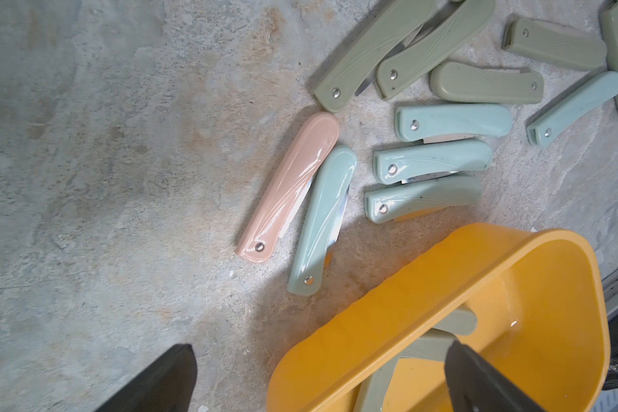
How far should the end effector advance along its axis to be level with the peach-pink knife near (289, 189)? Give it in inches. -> 3.3in
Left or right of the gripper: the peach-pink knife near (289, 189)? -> left
